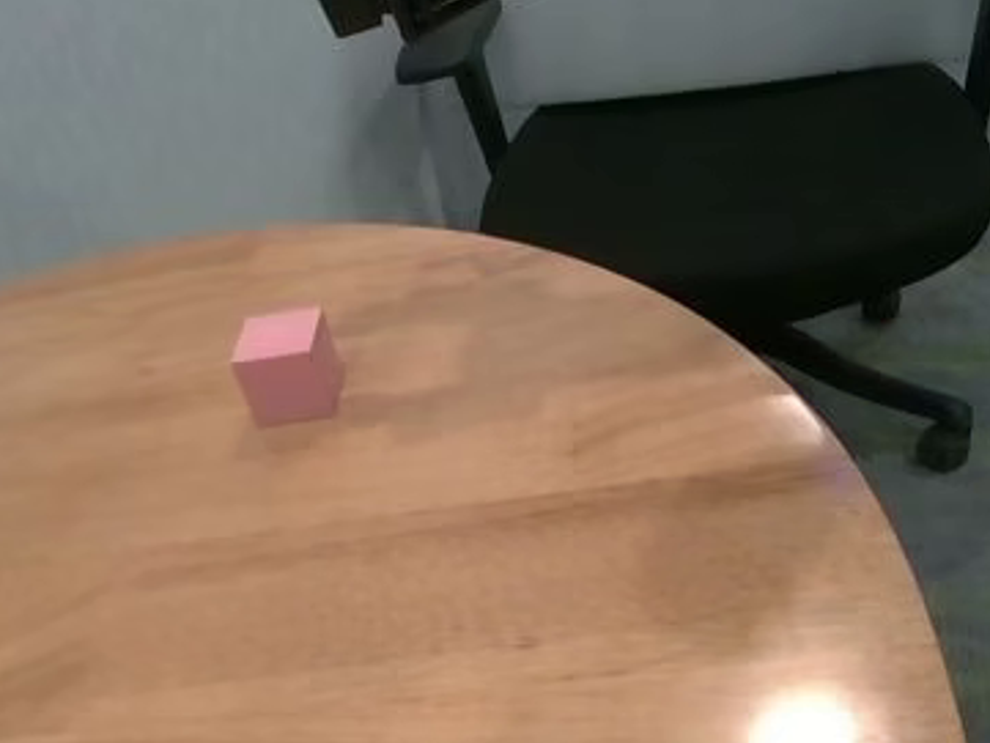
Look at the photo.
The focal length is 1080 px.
narrower than 86 mm, the pink block?
Answer: yep
What's the camera depth reading for the pink block in millimetres?
Answer: roughly 384 mm
